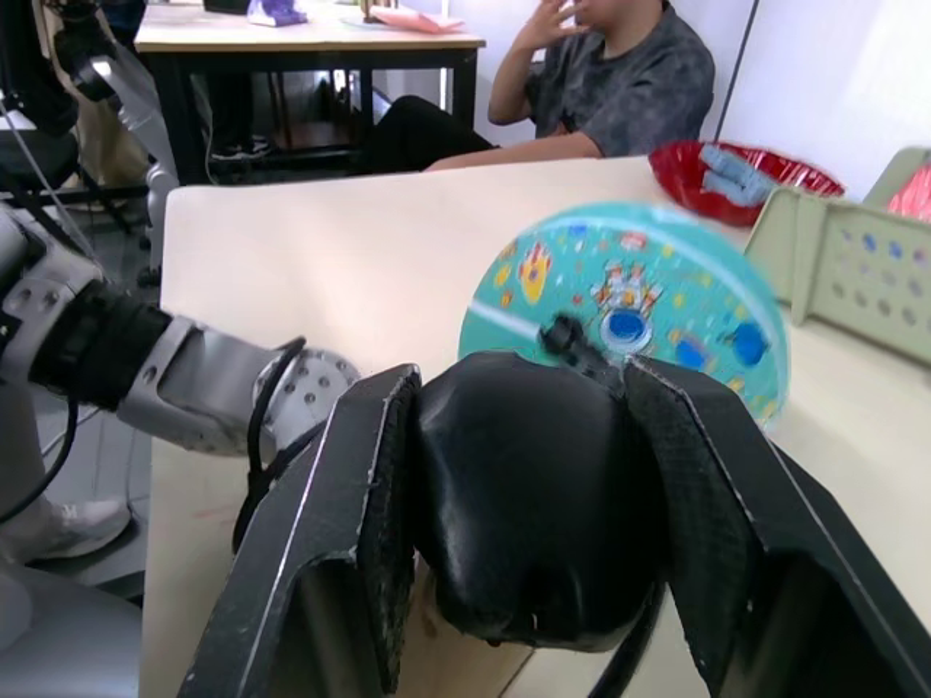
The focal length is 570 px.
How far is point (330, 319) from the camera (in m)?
0.46
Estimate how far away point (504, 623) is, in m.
0.07
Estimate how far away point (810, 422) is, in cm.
39.0
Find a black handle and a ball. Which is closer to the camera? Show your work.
Black handle: at (533, 493), depth ≈ 7.2 cm
Ball: at (640, 293), depth ≈ 24.7 cm
Depths: 7.2 < 24.7
Closer: black handle
